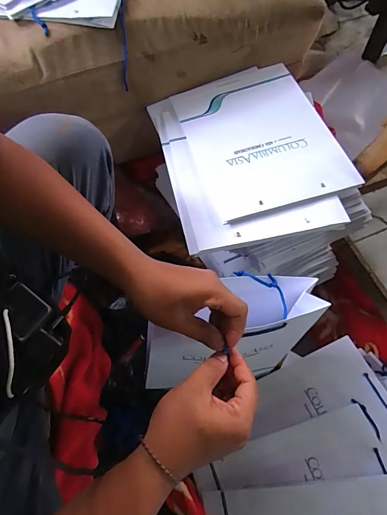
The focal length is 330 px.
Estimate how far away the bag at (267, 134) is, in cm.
64.8
